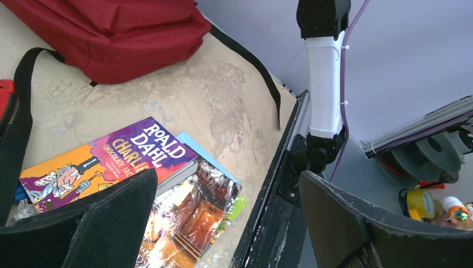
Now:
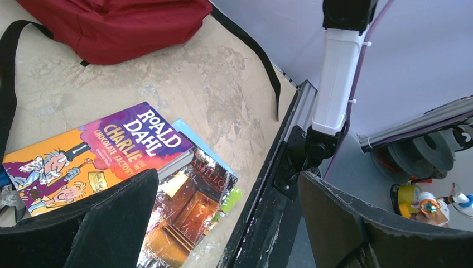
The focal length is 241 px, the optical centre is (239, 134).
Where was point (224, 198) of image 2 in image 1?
[229, 206]
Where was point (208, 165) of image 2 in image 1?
[213, 175]
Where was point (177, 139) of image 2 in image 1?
[181, 150]
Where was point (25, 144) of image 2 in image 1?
[40, 160]
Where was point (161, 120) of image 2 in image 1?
[166, 133]
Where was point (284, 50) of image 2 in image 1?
[283, 62]
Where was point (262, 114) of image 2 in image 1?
[264, 125]
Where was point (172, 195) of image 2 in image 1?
[178, 204]
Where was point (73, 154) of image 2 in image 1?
[84, 168]
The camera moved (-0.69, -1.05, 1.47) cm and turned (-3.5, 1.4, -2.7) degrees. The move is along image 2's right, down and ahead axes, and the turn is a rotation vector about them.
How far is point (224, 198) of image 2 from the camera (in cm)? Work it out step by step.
Match in image 1: (229, 206)
Lens distortion: small
Corrected for the turn = (229, 206) rotated by (3.5, -1.4, 2.7) degrees = (220, 190)
Disparity in y = 190 − 198 = -8 px, too small to triangulate
Depth by eye ≈ 38.5 cm
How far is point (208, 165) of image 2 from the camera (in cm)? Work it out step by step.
Match in image 1: (213, 175)
Lens distortion: small
Corrected for the turn = (213, 175) rotated by (3.5, -1.4, 2.7) degrees = (206, 159)
Disparity in y = 159 − 165 = -6 px, too small to triangulate
Depth by eye ≈ 40.0 cm
